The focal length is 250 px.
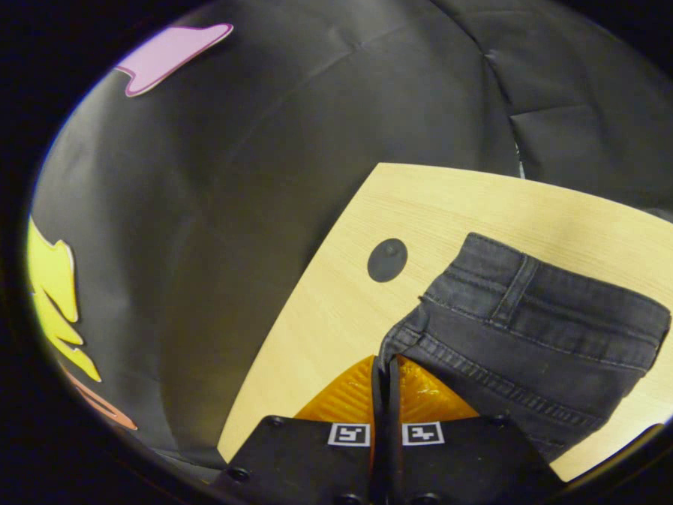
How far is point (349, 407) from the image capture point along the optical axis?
0.268 feet

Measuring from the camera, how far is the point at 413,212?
0.878ft

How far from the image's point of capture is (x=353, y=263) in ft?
1.019

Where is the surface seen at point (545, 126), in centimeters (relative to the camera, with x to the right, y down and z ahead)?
(53.2, -41.9, 40.2)

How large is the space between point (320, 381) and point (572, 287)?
11.02 inches

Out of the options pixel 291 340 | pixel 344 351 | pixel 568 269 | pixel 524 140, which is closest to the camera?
pixel 568 269

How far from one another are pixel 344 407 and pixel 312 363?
0.744ft

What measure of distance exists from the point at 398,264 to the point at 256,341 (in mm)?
324

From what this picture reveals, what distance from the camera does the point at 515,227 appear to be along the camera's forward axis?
166 mm

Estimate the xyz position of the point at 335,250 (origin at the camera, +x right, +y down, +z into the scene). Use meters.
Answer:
(-0.001, -0.004, 0.356)

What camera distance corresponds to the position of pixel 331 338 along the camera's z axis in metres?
0.280

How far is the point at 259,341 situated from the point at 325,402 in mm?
379

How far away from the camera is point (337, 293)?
1.012 ft

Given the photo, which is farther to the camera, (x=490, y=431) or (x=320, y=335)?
(x=320, y=335)

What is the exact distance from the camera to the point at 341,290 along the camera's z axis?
30.4 centimetres

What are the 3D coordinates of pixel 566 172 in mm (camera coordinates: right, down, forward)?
(673, -312, 468)

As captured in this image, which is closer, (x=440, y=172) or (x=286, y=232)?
(x=440, y=172)

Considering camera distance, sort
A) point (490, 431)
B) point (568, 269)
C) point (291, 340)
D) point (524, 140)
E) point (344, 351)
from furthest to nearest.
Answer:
point (524, 140) → point (291, 340) → point (344, 351) → point (568, 269) → point (490, 431)

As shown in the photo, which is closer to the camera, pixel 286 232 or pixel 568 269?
pixel 568 269

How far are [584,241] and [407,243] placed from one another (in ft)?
0.579

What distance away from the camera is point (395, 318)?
222mm

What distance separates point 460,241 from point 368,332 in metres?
0.137

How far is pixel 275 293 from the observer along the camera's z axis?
1.342ft
